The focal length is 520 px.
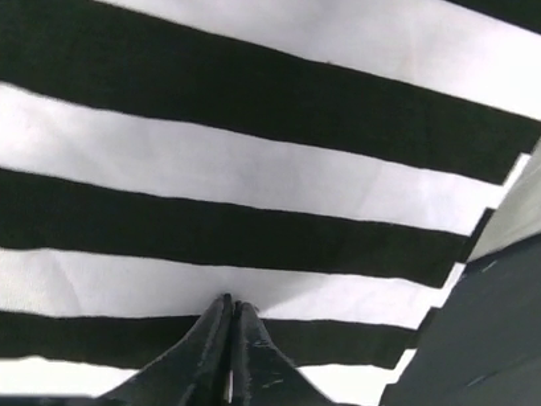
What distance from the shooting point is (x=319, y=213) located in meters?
0.140

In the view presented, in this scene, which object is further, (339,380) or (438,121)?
(339,380)

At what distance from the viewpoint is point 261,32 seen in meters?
0.110

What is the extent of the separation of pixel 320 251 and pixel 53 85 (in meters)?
0.081

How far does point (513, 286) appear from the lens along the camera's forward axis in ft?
0.601

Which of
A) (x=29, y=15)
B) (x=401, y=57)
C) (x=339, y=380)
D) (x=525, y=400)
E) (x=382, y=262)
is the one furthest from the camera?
(x=525, y=400)

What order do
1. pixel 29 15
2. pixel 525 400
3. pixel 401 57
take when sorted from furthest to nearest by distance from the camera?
pixel 525 400 > pixel 401 57 > pixel 29 15

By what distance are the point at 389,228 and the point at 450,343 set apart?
0.068m

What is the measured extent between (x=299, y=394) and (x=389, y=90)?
0.253 ft

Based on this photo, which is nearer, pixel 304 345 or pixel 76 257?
pixel 76 257

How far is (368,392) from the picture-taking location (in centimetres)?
19.2

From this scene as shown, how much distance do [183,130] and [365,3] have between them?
0.155ft

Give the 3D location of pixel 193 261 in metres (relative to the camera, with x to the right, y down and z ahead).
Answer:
(-0.021, 0.016, 0.137)

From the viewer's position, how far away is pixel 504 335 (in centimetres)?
19.7

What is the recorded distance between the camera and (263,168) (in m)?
0.128

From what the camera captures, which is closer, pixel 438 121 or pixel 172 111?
pixel 172 111

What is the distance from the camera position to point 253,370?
0.090 meters

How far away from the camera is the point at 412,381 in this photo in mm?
196

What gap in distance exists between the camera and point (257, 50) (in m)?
0.112

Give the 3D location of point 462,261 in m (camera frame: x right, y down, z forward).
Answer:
(0.061, 0.019, 0.167)

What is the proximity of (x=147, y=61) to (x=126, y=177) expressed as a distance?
2.7 cm

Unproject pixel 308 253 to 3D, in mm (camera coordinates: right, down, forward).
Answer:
(11, 14, 147)
